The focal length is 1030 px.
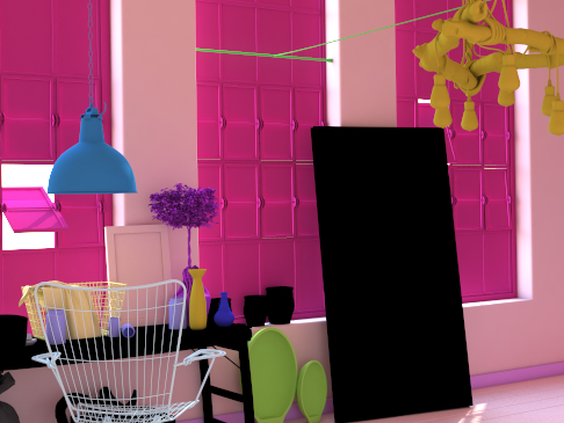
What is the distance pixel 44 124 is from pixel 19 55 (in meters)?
0.48

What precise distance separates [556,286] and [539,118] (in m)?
1.54

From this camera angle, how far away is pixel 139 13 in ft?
23.4

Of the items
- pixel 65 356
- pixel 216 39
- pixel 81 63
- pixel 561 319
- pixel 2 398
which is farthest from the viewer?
pixel 561 319

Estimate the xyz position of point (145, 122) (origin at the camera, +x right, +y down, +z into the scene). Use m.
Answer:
(-0.92, -0.61, 7.15)

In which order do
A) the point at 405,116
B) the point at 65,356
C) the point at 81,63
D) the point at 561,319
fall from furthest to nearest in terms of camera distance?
the point at 561,319
the point at 405,116
the point at 81,63
the point at 65,356

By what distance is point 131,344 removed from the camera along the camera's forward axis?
6371 mm

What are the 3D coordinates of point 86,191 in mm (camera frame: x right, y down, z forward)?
(-1111, -115, 6043)

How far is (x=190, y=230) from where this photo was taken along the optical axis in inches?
288

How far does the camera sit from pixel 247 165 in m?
7.79

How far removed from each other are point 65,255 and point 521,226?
4.15 metres

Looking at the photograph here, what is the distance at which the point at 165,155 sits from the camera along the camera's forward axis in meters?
7.22

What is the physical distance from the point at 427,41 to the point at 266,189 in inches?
80.6

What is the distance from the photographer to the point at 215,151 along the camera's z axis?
7663 millimetres

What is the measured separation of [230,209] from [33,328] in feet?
5.81

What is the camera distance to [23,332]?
6044 millimetres

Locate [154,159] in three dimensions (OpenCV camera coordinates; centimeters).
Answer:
(-86, -36, 719)

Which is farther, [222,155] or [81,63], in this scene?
[222,155]

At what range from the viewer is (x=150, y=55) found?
7.17 meters

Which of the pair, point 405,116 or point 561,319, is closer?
point 405,116

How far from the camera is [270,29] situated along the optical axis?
25.9 feet

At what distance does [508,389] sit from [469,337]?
0.55m
